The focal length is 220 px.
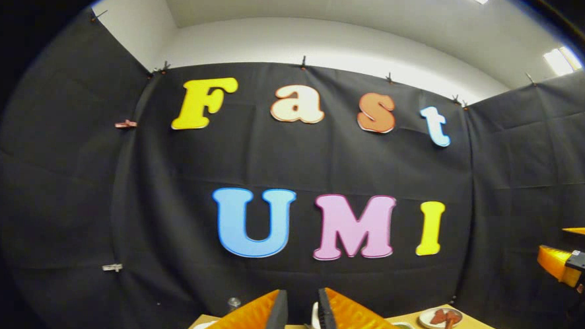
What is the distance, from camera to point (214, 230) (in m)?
0.76

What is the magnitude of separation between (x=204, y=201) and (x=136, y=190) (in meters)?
0.36

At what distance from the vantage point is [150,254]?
0.70 m

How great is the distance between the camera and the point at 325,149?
0.88 meters

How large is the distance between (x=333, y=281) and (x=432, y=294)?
2.015 feet

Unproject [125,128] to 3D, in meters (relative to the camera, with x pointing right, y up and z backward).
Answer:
(-0.834, 0.246, -0.811)

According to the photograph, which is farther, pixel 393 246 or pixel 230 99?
pixel 230 99

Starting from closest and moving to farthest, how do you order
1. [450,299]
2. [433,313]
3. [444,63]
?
[433,313] → [450,299] → [444,63]

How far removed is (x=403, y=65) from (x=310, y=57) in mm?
613

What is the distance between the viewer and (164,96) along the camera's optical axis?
89.4cm

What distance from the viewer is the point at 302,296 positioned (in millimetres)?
706

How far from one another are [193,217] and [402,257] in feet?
3.07

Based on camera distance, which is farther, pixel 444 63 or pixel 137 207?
pixel 444 63

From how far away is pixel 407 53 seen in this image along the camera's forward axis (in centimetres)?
116.3

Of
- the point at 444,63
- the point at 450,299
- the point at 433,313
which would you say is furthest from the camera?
the point at 444,63

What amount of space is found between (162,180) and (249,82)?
2.094ft

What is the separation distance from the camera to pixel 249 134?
868 mm

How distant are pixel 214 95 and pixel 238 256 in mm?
813

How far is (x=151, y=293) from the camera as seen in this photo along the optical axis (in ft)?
2.08

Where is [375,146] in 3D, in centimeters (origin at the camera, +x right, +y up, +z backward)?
(37.1, 10.2, -90.4)

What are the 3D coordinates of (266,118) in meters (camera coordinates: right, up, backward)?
(-0.112, 0.227, -0.890)

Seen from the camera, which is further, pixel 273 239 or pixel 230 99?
pixel 230 99

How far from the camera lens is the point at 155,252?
2.306 feet
